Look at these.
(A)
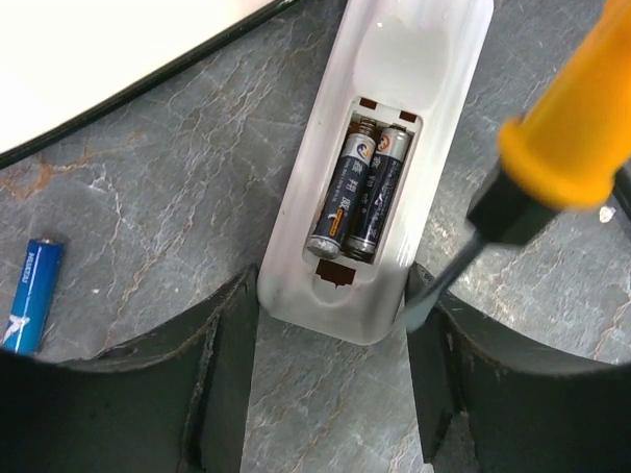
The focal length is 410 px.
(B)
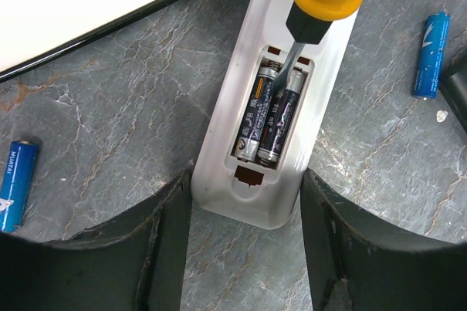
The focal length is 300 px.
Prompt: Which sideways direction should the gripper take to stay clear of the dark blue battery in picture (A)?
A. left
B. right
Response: B

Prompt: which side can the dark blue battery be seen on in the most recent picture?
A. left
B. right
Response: B

